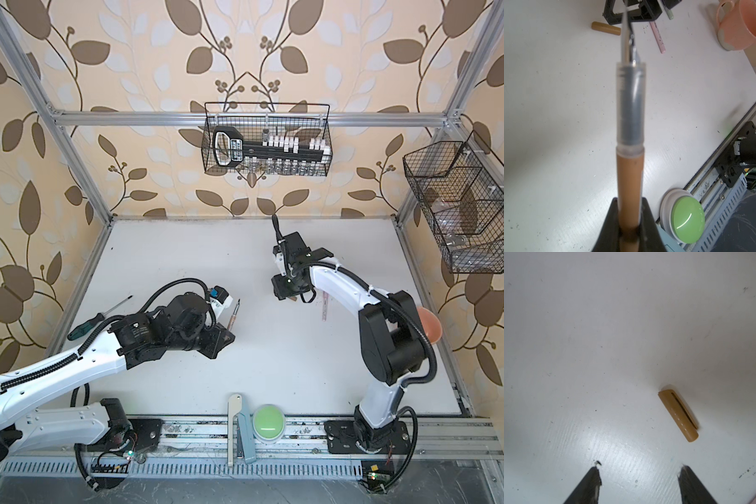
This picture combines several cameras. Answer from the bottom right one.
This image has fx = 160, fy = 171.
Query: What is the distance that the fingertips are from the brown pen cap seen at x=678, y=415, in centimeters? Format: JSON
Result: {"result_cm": 8.0}
